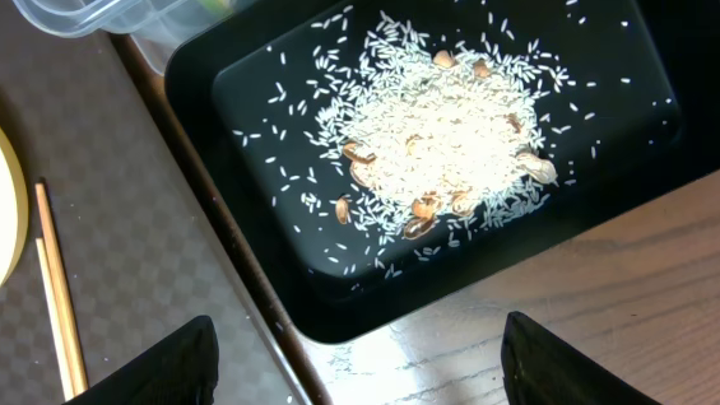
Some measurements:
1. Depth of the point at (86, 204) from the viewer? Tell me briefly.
About 27.0 cm.
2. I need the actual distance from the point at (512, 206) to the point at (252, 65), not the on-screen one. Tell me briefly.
It comes to 18.4 cm.
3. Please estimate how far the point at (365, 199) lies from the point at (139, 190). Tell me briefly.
Roughly 14.8 cm in a straight line.
